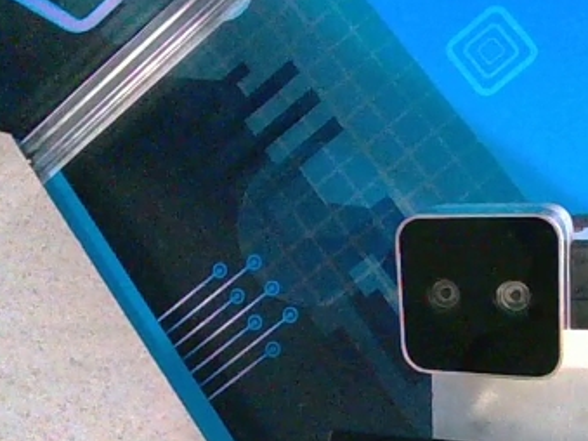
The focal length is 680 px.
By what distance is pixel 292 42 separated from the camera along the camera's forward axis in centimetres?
79.5

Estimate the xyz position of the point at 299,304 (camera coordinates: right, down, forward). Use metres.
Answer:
(0.007, 0.094, 0.751)

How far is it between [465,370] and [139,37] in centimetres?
74.2

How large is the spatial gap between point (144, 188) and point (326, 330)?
28.6cm

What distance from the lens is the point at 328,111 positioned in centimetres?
76.8

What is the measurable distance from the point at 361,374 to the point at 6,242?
0.37 meters

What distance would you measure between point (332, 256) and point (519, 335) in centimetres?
58.7

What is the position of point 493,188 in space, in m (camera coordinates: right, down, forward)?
(0.207, -0.034, 0.686)

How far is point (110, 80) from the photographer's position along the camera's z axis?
841 mm

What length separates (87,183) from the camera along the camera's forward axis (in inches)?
34.65

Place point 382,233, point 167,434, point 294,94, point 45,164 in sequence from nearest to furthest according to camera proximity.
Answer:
1. point 167,434
2. point 382,233
3. point 294,94
4. point 45,164

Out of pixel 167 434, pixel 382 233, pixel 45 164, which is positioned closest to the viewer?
pixel 167 434

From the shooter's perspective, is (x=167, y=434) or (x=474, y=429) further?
(x=167, y=434)

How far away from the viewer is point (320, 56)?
0.78 meters

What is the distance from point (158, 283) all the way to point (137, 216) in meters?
0.09

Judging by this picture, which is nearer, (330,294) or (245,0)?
(330,294)

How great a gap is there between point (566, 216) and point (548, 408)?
0.05 m

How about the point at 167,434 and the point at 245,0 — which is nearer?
the point at 167,434

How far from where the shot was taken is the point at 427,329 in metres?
0.17

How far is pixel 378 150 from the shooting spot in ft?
2.43

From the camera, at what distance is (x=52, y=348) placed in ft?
2.00

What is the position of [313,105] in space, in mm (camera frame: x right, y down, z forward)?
(24, -128, 776)

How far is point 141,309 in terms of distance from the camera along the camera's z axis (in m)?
0.81
